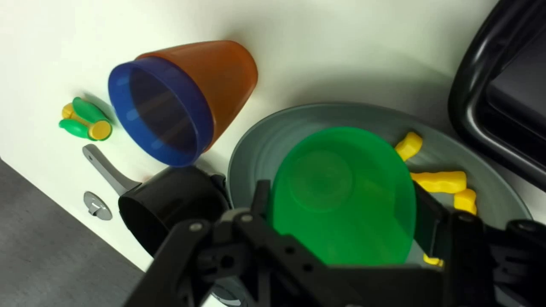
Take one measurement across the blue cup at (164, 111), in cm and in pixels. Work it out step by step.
Actual size ≈ 7.2 cm
Edges: (121, 64), (202, 152)
Size in pixels = √((202 - 121)² + (152 - 64)²) = 120 px
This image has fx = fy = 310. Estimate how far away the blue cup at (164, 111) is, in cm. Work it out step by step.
Depth = focal length × actual size / size in pixels = 310 × 7.2 / 120 = 18.6 cm
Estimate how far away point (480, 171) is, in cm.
19.9
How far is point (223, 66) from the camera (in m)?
0.217
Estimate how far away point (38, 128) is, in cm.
54.2
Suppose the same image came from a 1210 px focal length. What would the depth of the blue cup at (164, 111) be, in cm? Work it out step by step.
Depth = focal length × actual size / size in pixels = 1210 × 7.2 / 120 = 72.6 cm
